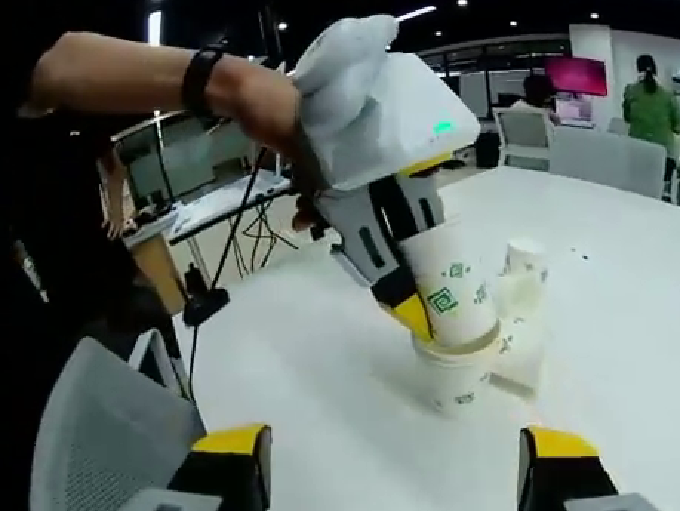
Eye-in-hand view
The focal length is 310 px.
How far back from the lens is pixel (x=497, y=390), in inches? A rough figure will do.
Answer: About 10 in
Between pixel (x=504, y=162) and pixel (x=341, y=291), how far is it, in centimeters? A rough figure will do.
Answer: About 200 cm
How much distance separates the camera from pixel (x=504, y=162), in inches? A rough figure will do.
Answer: About 77 in
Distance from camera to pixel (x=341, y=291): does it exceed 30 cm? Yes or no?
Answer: Yes
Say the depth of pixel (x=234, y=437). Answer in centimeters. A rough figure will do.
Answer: About 9 cm
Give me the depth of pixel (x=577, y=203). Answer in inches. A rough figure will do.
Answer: About 26 in
